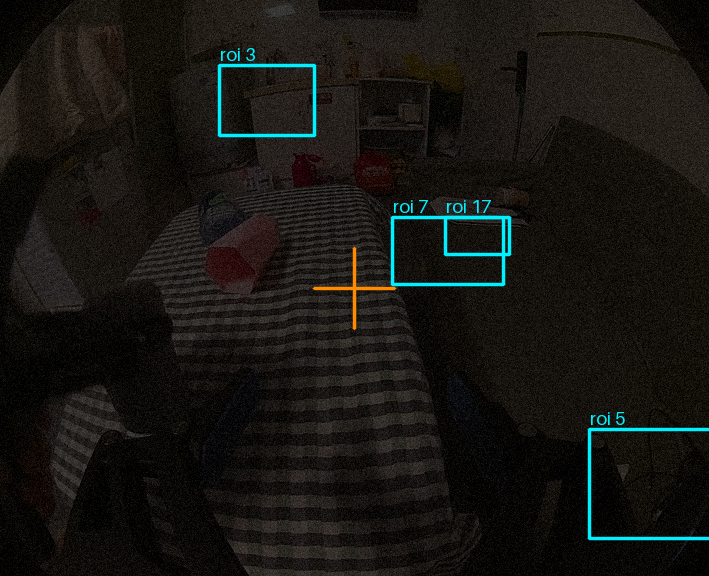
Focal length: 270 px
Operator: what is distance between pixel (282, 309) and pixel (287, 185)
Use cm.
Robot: 179.9 cm.
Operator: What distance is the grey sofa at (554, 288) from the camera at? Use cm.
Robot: 58.5 cm.
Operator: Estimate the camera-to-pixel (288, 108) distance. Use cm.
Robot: 144.5 cm.
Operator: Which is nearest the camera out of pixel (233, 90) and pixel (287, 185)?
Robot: Pixel (233, 90).
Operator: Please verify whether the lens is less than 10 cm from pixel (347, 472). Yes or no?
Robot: No.
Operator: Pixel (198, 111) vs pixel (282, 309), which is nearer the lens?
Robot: Pixel (282, 309).
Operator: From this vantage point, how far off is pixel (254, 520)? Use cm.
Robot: 12.6 cm.
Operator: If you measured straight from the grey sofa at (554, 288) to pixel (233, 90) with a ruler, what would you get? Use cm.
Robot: 201.2 cm.
